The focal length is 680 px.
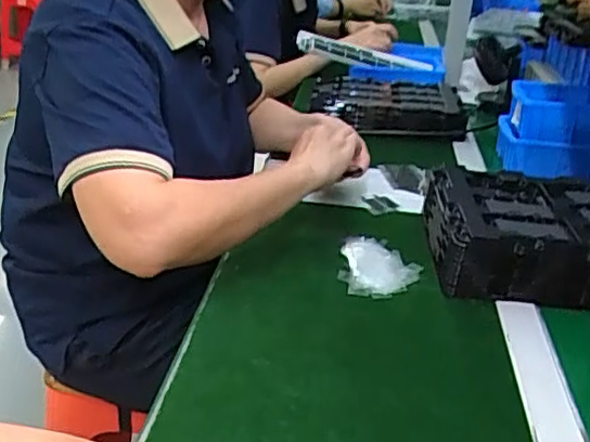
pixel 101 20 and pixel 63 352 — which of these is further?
pixel 63 352

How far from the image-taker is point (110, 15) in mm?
693

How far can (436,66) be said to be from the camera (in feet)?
4.835

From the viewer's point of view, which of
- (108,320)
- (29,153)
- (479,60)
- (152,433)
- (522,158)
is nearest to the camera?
(152,433)

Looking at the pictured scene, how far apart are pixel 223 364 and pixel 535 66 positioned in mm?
1062

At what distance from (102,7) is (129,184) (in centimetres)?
20.8

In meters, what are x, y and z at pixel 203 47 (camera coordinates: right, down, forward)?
(-0.108, -0.205, 0.799)

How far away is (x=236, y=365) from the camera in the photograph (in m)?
0.593

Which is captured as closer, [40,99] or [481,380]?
[481,380]

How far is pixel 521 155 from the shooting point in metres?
1.056

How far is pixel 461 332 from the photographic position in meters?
0.659

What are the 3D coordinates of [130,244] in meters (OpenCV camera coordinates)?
(-0.150, 0.021, 0.616)

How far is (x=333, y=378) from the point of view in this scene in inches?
22.96

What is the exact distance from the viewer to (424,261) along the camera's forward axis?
2.541 feet

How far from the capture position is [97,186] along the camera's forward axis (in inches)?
24.29

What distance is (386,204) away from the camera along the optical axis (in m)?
0.944

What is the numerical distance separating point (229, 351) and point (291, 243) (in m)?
0.224

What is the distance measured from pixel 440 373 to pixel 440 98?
0.909 m

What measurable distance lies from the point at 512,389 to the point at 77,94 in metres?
0.488

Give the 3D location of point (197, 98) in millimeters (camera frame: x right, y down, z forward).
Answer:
(-111, -141, 774)

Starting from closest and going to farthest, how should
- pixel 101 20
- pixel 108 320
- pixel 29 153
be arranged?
pixel 101 20
pixel 29 153
pixel 108 320

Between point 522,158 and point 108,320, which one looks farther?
point 522,158

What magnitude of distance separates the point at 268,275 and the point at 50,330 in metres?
0.326
